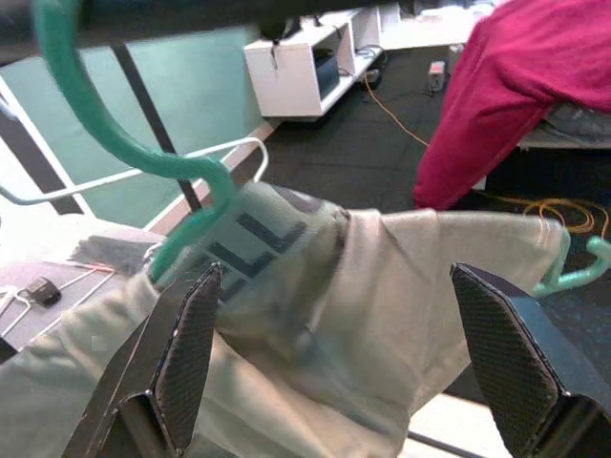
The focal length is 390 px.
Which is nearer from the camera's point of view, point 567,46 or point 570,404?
point 570,404

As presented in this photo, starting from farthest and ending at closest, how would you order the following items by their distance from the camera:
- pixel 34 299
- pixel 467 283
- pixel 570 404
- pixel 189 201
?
pixel 34 299 > pixel 189 201 > pixel 467 283 > pixel 570 404

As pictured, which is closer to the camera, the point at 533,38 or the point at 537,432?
the point at 537,432

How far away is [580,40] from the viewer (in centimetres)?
96.5

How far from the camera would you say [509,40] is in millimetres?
1065

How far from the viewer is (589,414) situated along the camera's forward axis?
0.065 m

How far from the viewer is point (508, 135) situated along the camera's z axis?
0.998m

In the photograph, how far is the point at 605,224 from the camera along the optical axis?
1075 millimetres

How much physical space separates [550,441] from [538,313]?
24mm

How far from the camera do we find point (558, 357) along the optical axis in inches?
2.79

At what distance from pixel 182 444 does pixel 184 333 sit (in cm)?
2.4

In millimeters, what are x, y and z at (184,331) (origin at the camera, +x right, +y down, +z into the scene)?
(-25, 22, 79)

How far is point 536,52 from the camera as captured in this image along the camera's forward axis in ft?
3.231

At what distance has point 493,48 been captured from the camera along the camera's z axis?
1.076 m

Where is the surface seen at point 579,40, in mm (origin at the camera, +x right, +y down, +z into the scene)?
(694, -463, 968)

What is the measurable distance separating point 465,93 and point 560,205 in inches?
18.26

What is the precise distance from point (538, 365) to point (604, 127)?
1312 millimetres

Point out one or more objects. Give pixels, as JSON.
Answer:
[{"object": "green hook", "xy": [105, 134]}, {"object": "garment", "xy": [383, 277]}]
